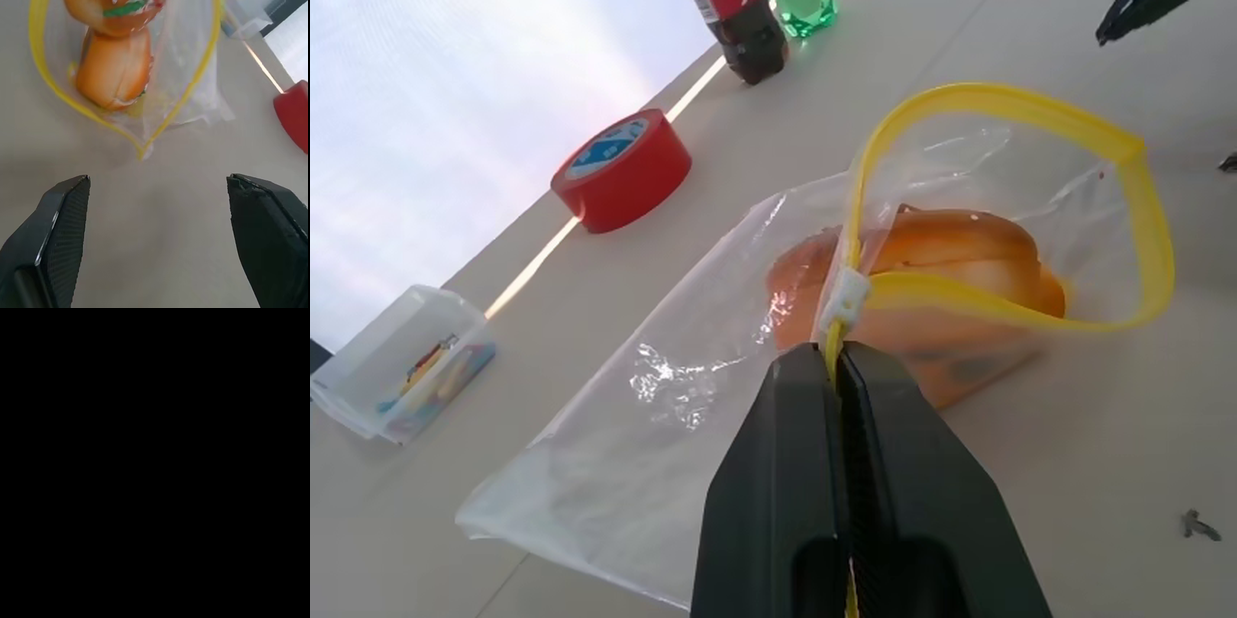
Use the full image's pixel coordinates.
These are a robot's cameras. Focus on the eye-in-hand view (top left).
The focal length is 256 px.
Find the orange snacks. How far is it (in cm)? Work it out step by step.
Pixel: (114, 68)
Edges: (76, 70), (151, 68)
Size in pixels = √((151 − 76)² + (70 − 68)²) = 75 px
Actual size ≈ 4.4 cm
Distance = focal length × actual size ÷ size in pixels = 256 × 4.4 ÷ 75 = 15.0 cm
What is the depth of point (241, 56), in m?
0.416
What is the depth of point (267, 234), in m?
0.068
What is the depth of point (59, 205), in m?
0.070
